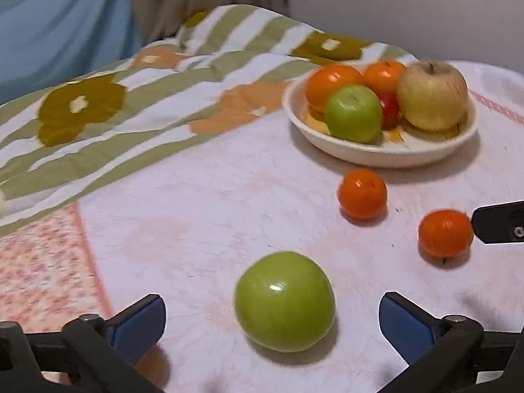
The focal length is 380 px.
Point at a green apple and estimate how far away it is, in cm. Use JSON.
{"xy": [285, 299], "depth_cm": 18.8}
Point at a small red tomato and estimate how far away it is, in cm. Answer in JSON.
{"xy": [390, 107], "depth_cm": 34.7}
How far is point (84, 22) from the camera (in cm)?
120.3
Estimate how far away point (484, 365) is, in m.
0.088
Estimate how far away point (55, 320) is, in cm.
24.0
